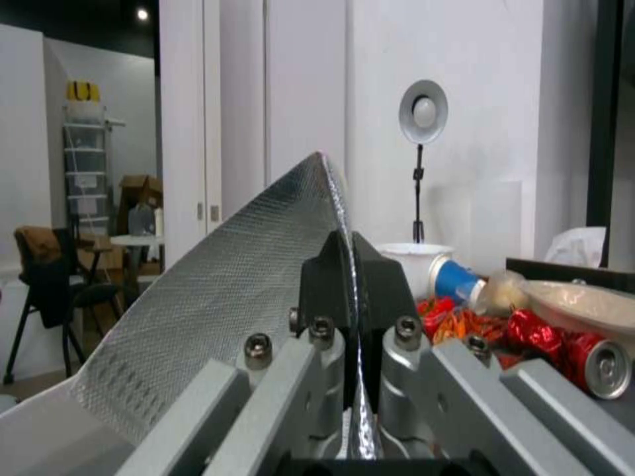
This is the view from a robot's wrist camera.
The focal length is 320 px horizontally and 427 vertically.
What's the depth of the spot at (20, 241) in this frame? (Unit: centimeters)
208
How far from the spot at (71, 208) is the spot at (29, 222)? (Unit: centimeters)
55
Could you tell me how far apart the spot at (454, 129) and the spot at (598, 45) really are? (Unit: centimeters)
38
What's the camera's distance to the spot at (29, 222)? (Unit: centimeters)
273
